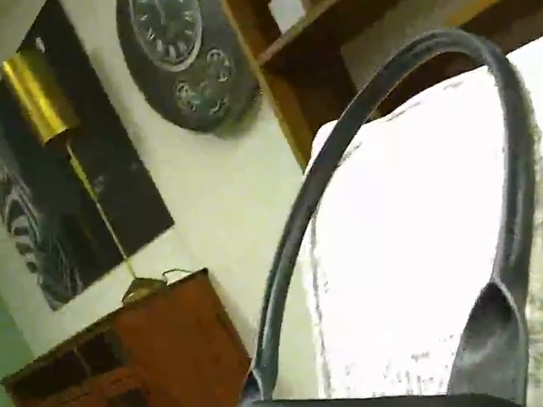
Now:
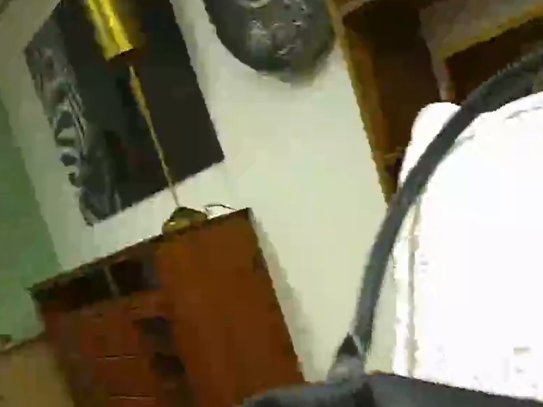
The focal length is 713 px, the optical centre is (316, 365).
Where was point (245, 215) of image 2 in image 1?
[203, 276]
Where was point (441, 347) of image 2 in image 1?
[348, 368]
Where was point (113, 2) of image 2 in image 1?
[42, 87]
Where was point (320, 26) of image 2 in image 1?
[244, 78]
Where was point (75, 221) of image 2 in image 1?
[40, 308]
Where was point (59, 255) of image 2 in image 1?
[30, 344]
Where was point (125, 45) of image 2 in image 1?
[59, 127]
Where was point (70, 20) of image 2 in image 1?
[7, 112]
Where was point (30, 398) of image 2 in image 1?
out of view
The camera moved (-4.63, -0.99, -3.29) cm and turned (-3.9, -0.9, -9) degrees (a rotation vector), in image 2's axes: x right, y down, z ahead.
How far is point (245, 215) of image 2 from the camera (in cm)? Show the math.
In image 1: (203, 276)
Lens distortion: small
Without the rotation = (203, 276) rotated by (3.9, 0.9, 9) degrees = (232, 211)
Shift in x = 232 - 245 = -13 px
Pixels from centre = 232 - 316 = -84 px
Depth = (focal length · move right - pixels from centre · move ahead) / shift = (713 · (-4.63) - (-84) · (-3.29)) / (-13) = (-3301.19 - 276.36) / (-13) = -3577.55 / (-13) = 275.2 cm
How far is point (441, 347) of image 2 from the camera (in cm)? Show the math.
In image 1: (348, 368)
Lens distortion: small
Without the rotation = (348, 368) rotated by (3.9, 0.9, 9) degrees = (362, 325)
Shift in x = 362 - 441 = -79 px
Pixels from centre = 362 - 316 = 46 px
Depth = (focal length · move right - pixels from centre · move ahead) / shift = (713 · (-4.63) - 46 · (-3.29)) / (-79) = (-3301.19 - (-151.34)) / (-79) = -3149.85 / (-79) = 39.9 cm
